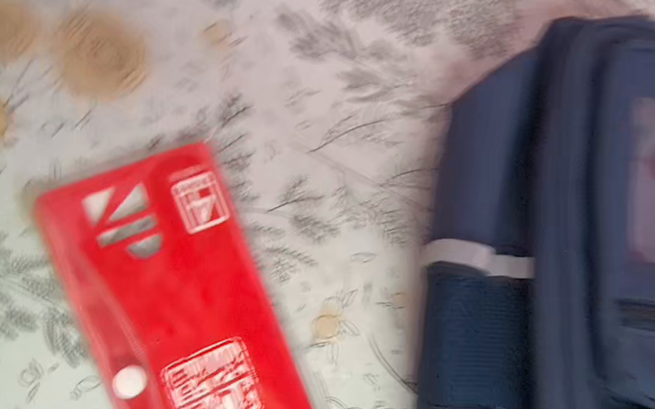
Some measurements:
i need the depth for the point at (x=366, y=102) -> ~275mm
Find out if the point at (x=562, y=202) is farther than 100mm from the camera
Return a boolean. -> true
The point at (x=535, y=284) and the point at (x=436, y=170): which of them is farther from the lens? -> the point at (x=436, y=170)
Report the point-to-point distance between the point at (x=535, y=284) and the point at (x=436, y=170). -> ~86mm
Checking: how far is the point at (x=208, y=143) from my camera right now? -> ~249mm
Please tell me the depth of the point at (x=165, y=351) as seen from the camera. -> ~221mm
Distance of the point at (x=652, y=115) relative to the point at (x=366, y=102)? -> ~148mm
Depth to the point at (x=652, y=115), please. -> ~249mm
